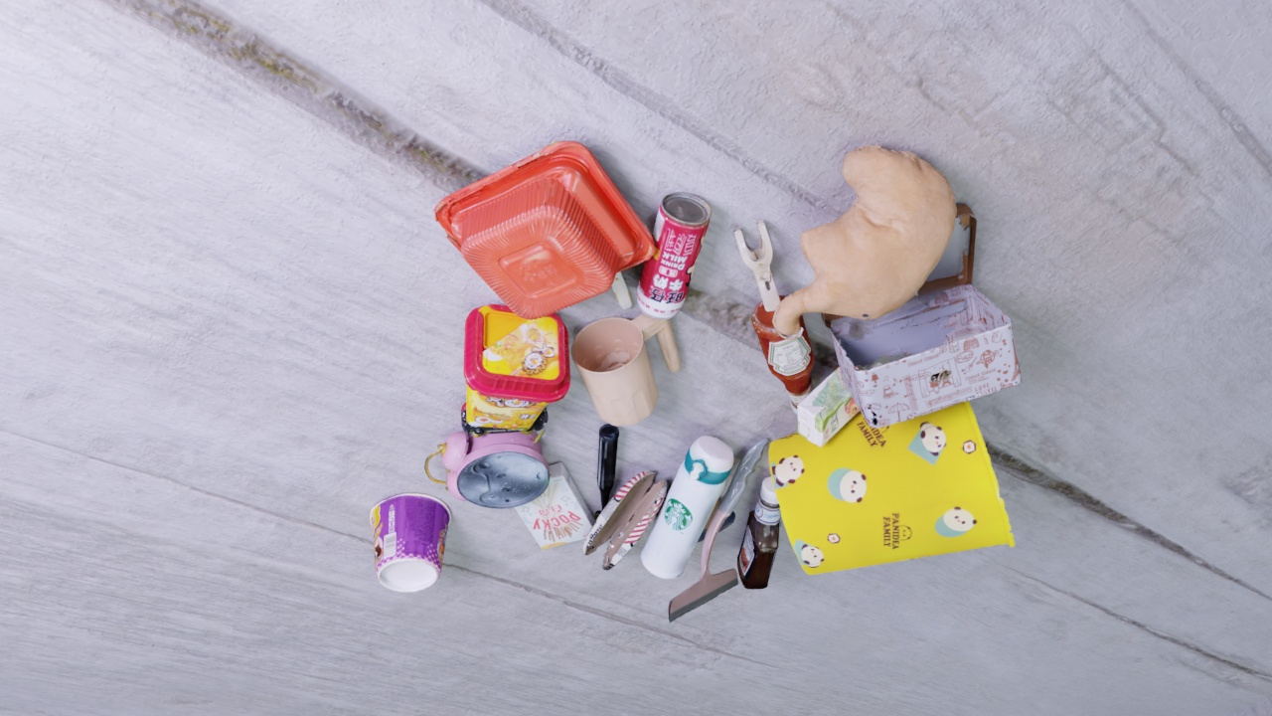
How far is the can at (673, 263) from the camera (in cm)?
96.2
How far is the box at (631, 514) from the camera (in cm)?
127.4
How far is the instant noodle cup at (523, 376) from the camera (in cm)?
102.3
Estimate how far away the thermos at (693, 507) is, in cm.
123.8
